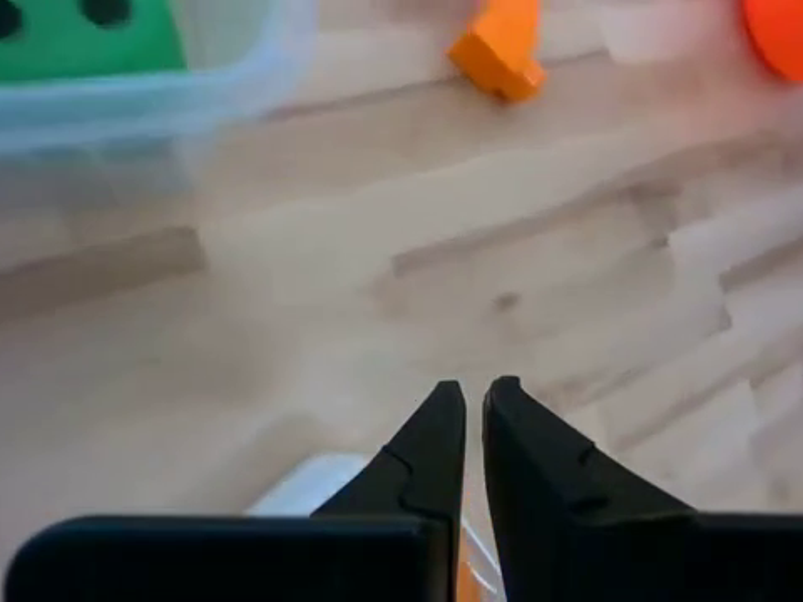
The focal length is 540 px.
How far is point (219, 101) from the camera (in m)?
0.14
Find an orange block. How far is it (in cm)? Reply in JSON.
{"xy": [492, 52], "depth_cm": 31.8}
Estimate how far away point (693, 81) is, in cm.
43.9
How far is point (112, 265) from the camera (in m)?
0.25
